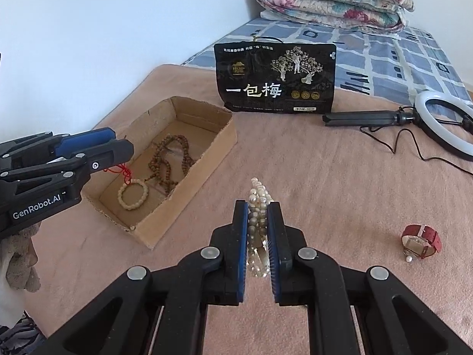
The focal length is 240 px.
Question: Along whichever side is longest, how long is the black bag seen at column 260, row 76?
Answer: about 9.2in

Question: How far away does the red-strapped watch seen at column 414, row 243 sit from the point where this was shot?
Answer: about 10.1in

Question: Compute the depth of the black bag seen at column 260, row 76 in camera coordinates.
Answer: about 17.9in

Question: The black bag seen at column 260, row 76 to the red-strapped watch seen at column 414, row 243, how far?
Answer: about 15.7in

